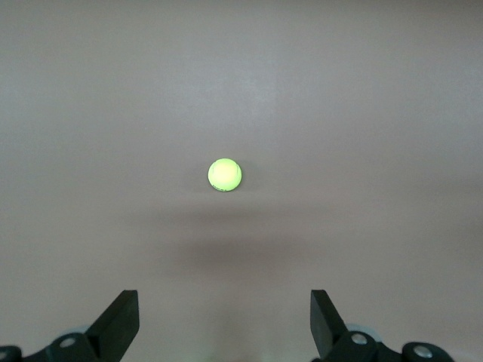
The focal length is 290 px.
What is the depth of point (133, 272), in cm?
64.8
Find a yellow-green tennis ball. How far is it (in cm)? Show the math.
Pixel: (225, 171)
Edges: (207, 174), (241, 174)
Size in pixels = 241 − 207 = 34 px
Physical size ≈ 6.6 cm
Depth = focal length × physical size / size in pixels = 290 × 6.6 / 34 = 56.3 cm
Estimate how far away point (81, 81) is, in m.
0.586
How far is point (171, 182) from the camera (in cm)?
61.9
